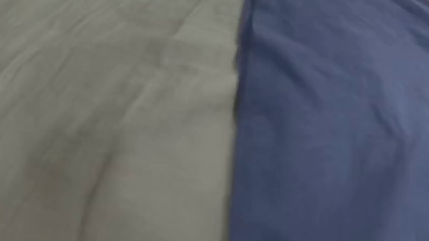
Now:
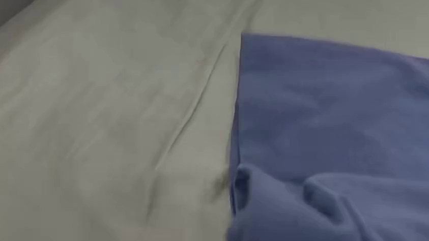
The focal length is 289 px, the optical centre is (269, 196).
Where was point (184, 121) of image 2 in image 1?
[194, 9]
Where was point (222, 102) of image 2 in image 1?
[229, 1]
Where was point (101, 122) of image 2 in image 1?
[111, 5]
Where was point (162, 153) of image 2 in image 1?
[174, 30]
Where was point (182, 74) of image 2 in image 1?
out of view
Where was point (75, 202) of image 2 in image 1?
[83, 63]
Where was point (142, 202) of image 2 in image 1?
[155, 64]
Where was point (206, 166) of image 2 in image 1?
[216, 43]
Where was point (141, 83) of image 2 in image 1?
out of view
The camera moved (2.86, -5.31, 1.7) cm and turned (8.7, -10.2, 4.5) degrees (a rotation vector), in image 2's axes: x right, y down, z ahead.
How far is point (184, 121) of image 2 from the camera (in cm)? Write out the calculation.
In image 1: (194, 9)
Lens distortion: too large to triangulate
Estimated depth ≈ 19.0 cm
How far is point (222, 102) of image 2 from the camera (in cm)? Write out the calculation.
In image 1: (229, 1)
Lens distortion: too large to triangulate
Estimated depth ≈ 20.0 cm
